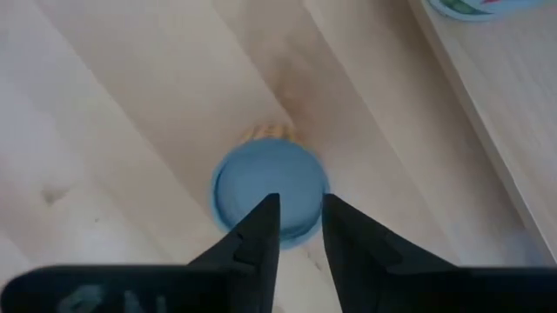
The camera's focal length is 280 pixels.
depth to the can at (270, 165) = 0.15 m
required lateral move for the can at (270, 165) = Left
